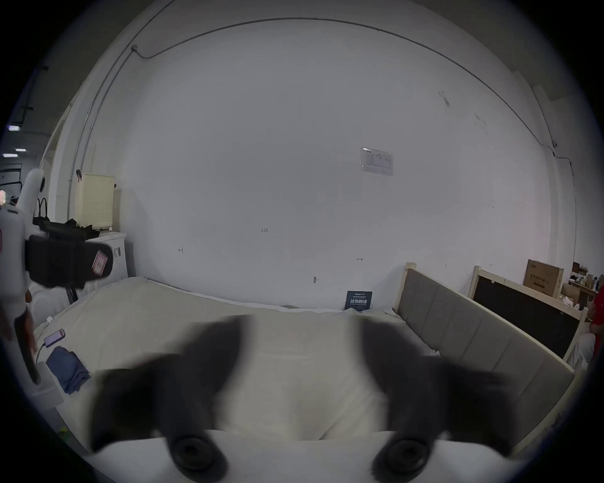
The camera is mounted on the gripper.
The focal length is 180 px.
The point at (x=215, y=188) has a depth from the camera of 1.070 m.
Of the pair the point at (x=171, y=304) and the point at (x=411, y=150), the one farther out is the point at (x=411, y=150).
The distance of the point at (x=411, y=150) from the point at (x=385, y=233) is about 0.623 m.
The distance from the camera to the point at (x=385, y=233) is 1.071 m.
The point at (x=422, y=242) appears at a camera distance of 1.069 m.
